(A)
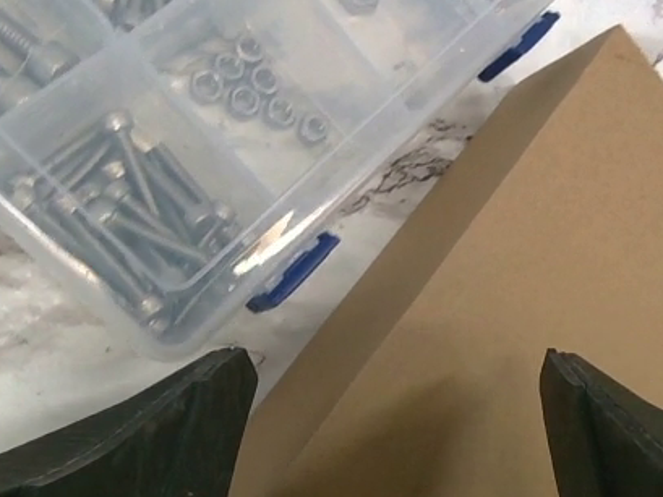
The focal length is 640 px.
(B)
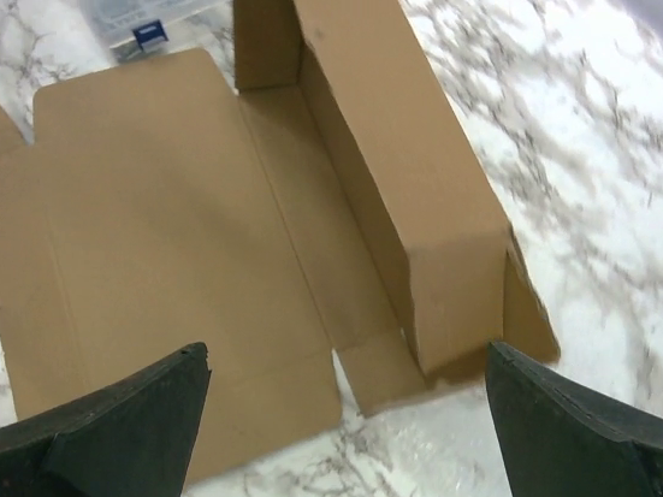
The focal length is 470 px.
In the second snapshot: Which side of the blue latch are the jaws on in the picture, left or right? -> Right
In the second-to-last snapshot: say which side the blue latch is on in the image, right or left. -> Right
